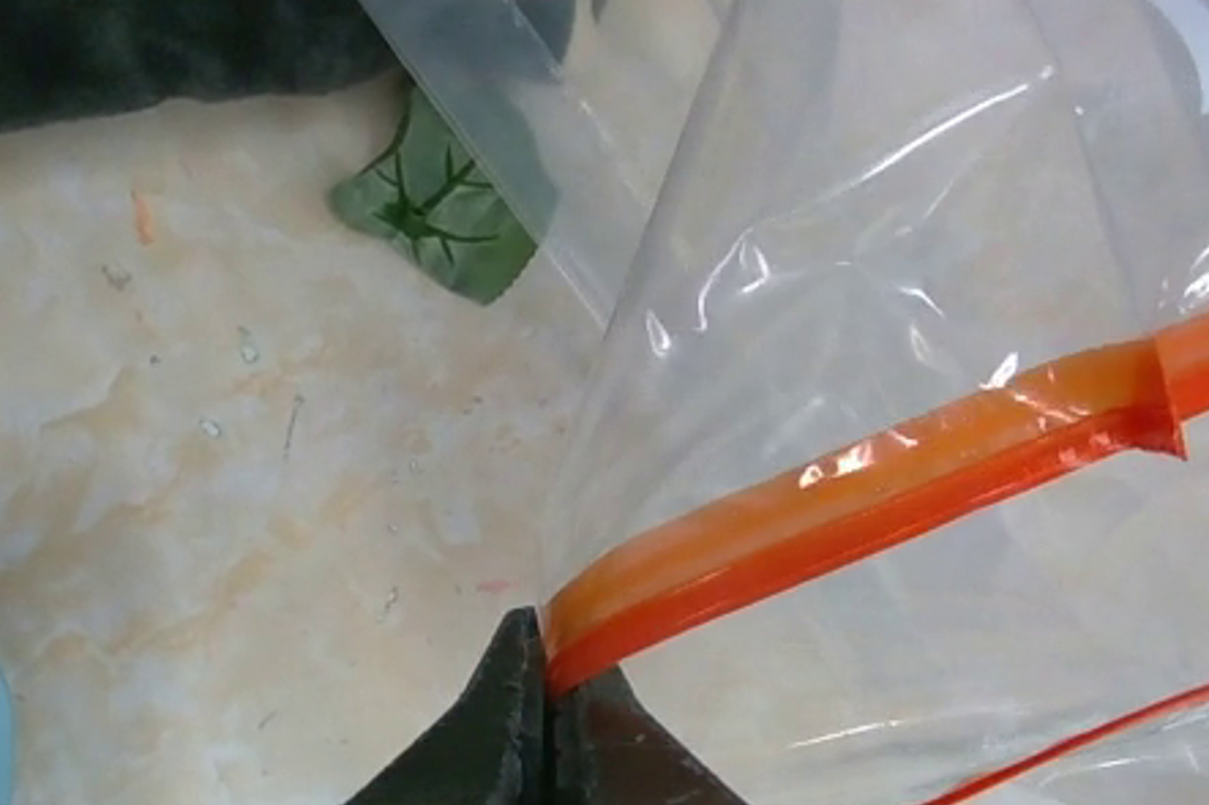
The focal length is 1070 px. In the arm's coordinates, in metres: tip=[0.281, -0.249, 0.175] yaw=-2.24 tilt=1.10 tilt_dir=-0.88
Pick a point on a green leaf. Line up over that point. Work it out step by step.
Green leaf: pixel (421, 197)
Spot straight below the gripper: (338, 674)
Gap right in the image ~ 0.016 m
Gap up in the image ~ 0.139 m
Image right, in the arm's axes = (cos(yaw), sin(yaw)) = (cos(-2.24), sin(-2.24)) = (-0.620, -0.784)
Image up, in the arm's axes = (-sin(yaw), cos(yaw)) = (0.784, -0.620)
Move = gap right * image right + gap up * image up = 0.016 * (-0.620, -0.784) + 0.139 * (0.784, -0.620) = (0.099, -0.099) m
New position = tip + move = (0.281, -0.249) + (0.099, -0.099) = (0.380, -0.348) m
Length of the move = sqrt(0.099**2 + (-0.099)**2) = 0.140 m
Lined up before moving (within 0.02 m)? 0.140 >= 0.02, so no
